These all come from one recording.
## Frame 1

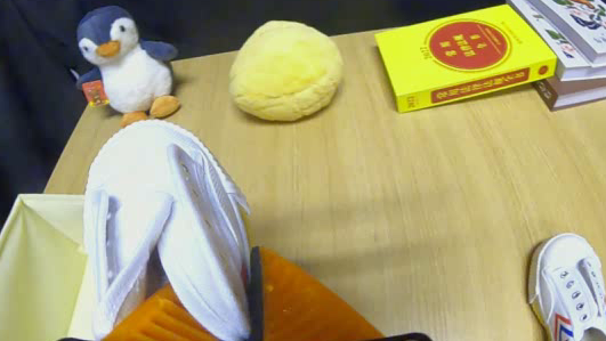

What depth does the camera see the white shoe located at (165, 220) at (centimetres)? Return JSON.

{"result_cm": 12}

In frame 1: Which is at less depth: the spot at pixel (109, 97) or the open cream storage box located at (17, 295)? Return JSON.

{"result": "open cream storage box located at (17, 295)"}

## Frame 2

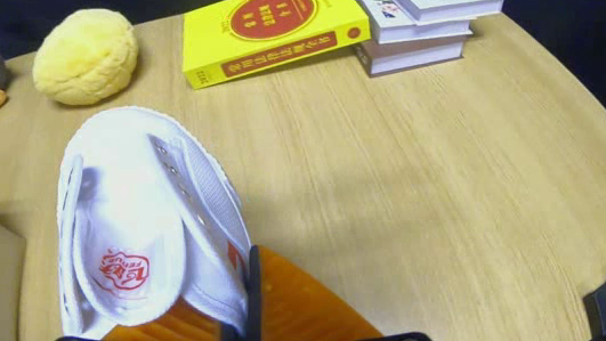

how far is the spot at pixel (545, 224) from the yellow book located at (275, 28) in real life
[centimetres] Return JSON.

{"result_cm": 44}

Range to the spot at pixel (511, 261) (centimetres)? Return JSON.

{"result_cm": 33}

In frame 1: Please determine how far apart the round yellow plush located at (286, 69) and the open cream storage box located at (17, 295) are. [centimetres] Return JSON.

{"result_cm": 44}

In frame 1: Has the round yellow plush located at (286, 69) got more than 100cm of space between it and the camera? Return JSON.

{"result": false}

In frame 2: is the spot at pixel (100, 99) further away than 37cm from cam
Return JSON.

{"result": true}

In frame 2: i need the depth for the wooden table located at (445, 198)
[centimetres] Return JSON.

{"result_cm": 38}

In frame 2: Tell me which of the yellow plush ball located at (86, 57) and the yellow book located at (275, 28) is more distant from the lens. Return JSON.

{"result": "yellow book"}

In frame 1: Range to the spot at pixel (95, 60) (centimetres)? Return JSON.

{"result_cm": 48}

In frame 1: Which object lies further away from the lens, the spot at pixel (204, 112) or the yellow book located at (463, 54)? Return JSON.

{"result": "spot at pixel (204, 112)"}

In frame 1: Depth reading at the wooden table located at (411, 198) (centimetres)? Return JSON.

{"result_cm": 44}

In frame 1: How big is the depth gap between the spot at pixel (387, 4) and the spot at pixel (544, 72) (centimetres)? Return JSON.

{"result_cm": 20}

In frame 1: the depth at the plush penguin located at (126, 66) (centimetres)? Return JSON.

{"result_cm": 51}

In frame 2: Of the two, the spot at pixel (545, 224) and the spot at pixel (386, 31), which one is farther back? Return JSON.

{"result": "spot at pixel (386, 31)"}

